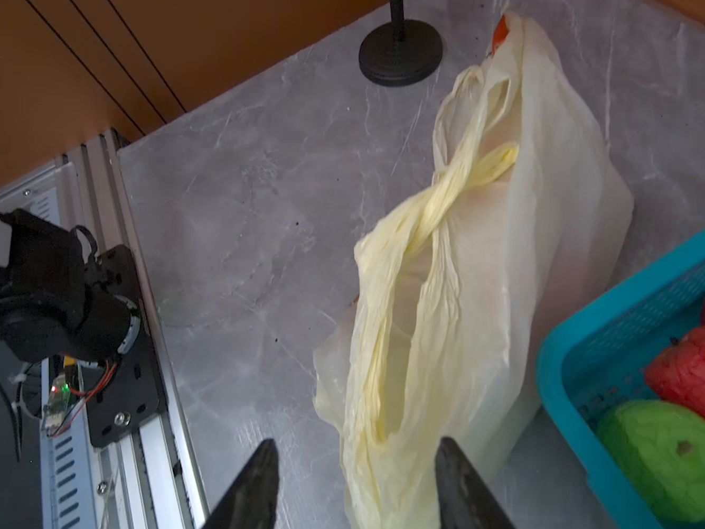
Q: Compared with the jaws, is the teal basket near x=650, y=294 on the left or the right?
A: Right
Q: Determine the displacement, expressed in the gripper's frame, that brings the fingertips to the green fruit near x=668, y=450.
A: Right by 18.6 centimeters, down by 10.5 centimeters, forward by 8.2 centimeters
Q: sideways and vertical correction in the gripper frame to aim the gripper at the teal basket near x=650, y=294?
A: Right by 17.4 centimeters, down by 2.6 centimeters
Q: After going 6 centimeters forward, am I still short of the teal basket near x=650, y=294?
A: Yes
